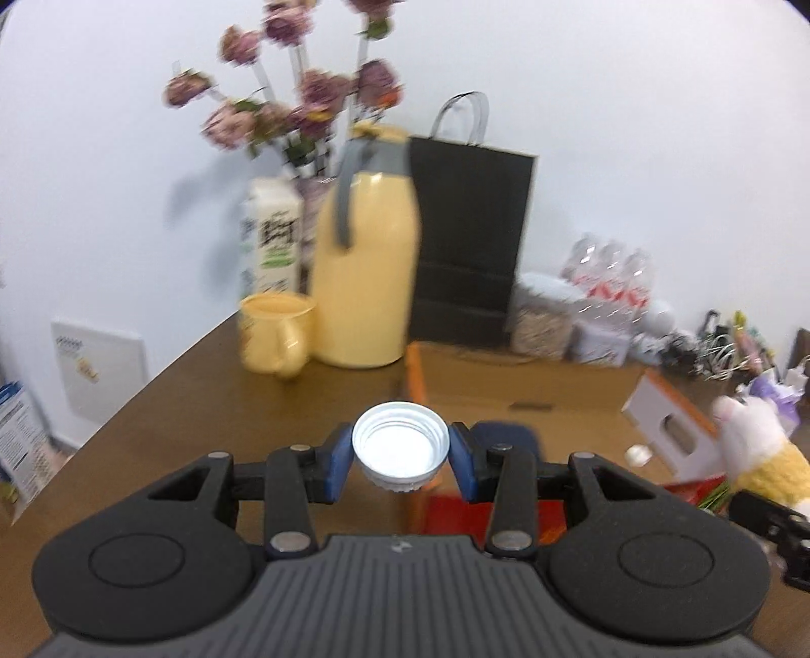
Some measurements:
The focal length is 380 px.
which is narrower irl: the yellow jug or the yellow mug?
The yellow mug.
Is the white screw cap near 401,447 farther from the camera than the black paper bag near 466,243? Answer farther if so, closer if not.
Closer.
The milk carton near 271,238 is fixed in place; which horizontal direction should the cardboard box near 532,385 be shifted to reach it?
Left.
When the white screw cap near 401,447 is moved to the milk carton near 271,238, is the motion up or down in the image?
Up.
